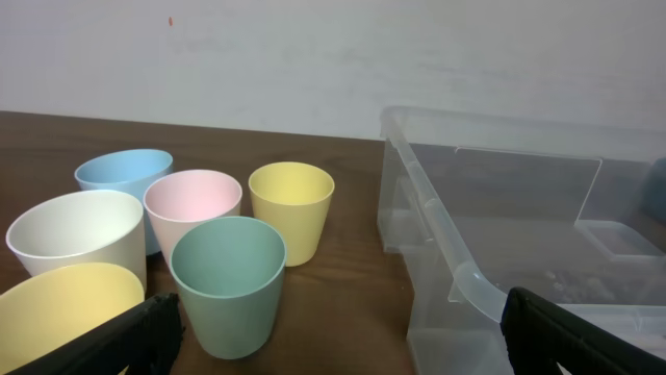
Q1. Is it false that the green cup sits left of the photo's centre?
A1. No.

Q2. If the green cup were pushed to the right in the image, would it end up nearer the photo's centre?
A2. Yes.

Q3. Would the container at x=518, y=198 appear on the left or right if this photo were shown mirrored?
A3. Left.

Q4. Moving the container at x=518, y=198 which way, right or left, would make it more off-centre in the picture?
A4. Right.

